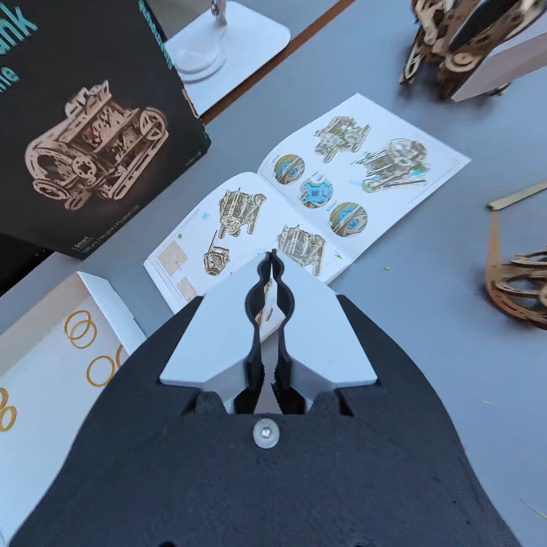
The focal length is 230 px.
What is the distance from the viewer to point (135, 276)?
0.782ft

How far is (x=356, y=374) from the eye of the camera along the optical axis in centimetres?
6.6

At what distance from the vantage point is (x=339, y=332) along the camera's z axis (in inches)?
3.12

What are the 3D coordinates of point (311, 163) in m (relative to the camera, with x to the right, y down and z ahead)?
(0.039, -0.112, 0.234)

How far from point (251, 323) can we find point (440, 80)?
1.096ft

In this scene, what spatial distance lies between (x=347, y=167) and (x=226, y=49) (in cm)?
26.0

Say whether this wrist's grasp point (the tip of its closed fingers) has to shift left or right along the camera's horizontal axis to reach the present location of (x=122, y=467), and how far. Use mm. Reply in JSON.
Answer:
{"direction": "left", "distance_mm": 29}

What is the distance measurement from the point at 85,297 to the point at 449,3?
17.19 inches

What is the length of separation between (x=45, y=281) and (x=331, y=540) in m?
0.345

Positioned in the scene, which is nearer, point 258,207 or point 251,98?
point 258,207

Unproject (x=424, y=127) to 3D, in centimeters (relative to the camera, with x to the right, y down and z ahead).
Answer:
(15.3, -14.8, 23.3)

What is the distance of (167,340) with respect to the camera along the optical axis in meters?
0.077

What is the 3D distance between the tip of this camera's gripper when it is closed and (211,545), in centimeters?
13.0

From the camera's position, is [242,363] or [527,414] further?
[527,414]

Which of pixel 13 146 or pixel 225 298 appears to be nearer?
pixel 225 298

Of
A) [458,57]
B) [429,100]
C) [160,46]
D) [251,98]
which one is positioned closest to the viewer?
[160,46]

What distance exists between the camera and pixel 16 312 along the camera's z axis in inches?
9.86

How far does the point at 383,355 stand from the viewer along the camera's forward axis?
7.1 centimetres

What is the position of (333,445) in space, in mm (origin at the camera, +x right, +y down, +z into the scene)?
(13, 36, 48)

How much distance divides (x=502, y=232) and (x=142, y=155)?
0.329 metres

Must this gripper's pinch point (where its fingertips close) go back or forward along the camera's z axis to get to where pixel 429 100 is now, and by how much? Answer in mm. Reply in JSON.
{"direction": "forward", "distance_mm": 88}

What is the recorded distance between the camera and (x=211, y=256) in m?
0.222

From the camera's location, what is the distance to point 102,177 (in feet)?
0.691

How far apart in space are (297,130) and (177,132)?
0.127 m

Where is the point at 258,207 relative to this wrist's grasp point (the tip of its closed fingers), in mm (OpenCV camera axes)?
(-14, -51, 75)

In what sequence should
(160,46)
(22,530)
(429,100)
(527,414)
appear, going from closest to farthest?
1. (22,530)
2. (527,414)
3. (160,46)
4. (429,100)

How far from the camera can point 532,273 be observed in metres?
0.154
